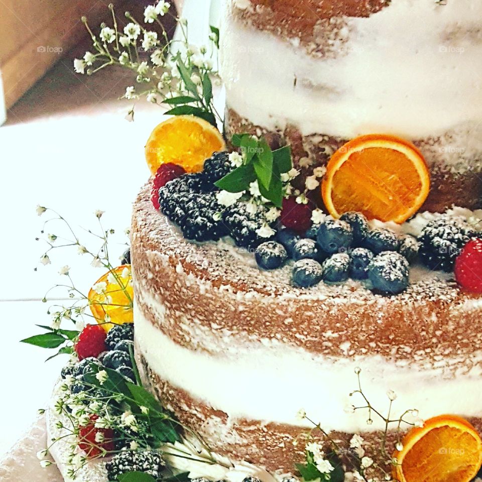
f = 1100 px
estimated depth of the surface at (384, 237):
45.0 cm
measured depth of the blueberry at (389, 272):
44.1 cm
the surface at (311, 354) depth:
45.2 cm
